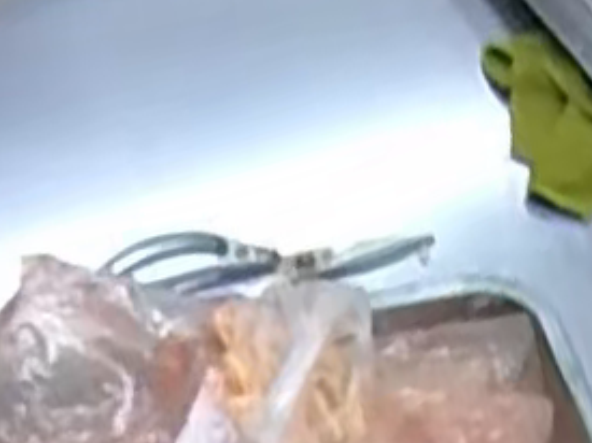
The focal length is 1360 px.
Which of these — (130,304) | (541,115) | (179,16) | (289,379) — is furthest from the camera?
(179,16)

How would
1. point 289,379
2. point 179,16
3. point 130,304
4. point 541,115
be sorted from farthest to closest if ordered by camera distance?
point 179,16
point 541,115
point 130,304
point 289,379

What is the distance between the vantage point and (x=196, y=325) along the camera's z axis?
2.328 feet

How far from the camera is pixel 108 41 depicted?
1031 millimetres

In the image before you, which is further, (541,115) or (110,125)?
(110,125)

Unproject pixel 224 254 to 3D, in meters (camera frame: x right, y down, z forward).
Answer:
(-0.042, 0.019, 0.820)

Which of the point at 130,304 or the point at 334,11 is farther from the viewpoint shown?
the point at 334,11

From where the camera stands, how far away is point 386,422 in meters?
0.69

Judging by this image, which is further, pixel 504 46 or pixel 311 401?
pixel 504 46

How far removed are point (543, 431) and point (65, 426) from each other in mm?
241

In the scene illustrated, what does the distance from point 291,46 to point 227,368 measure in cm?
41.2

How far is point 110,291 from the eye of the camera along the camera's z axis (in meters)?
0.71

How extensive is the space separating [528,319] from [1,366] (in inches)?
10.83

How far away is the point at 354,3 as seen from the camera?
1023 mm

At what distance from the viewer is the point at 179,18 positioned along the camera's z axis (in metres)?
1.01

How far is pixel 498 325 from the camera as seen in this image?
742 mm

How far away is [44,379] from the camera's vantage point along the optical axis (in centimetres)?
70.0

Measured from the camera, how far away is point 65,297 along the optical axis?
714 millimetres

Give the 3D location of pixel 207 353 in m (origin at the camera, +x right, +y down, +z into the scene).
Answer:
(-0.044, 0.066, 0.699)

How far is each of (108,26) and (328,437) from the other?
1.460 feet

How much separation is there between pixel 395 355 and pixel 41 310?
184 mm

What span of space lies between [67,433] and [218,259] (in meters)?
0.19

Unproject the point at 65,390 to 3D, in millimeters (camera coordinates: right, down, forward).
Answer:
(-111, 82, 688)
